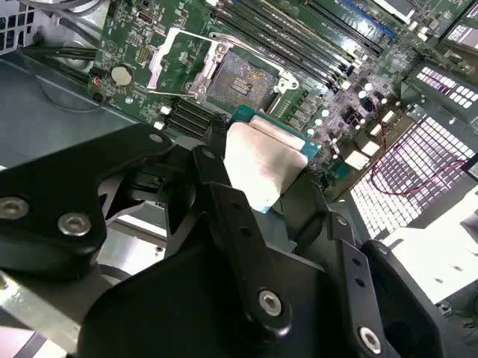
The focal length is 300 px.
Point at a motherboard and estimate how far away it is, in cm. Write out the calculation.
Position in the image: (321, 66)
Endpoints: (91, 94), (399, 94)
Size in the image = 399 - 91 = 308 px
Actual size: about 32.8 cm
Depth = focal length * actual size / size in the image = 300 * 32.8 / 308 = 31.9 cm
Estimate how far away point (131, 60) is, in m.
0.298
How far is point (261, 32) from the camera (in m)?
0.278
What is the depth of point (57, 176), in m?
0.069
